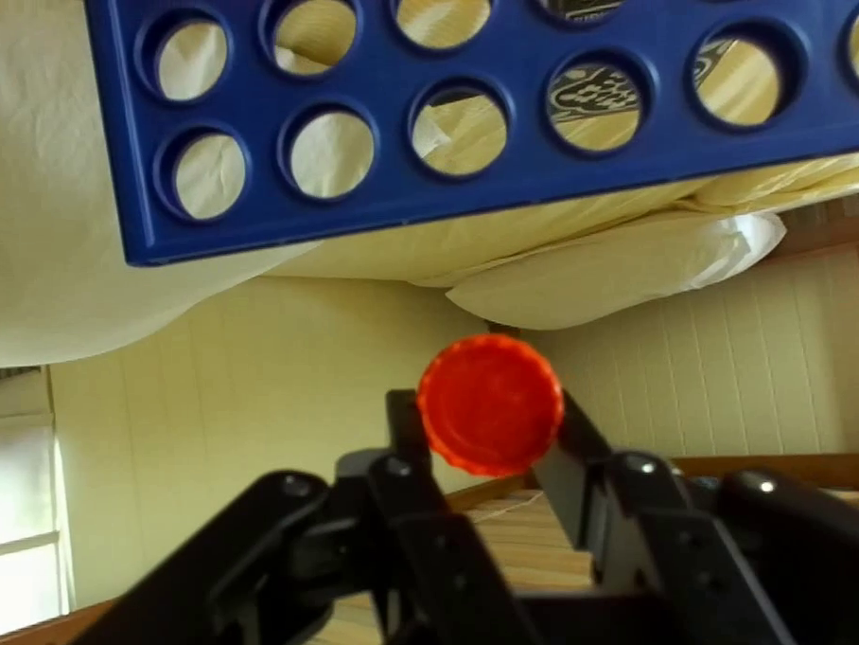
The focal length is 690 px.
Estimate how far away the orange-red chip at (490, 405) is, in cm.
14.8
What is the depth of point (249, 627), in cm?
10.0
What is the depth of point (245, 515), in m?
0.111
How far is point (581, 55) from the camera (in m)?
0.171
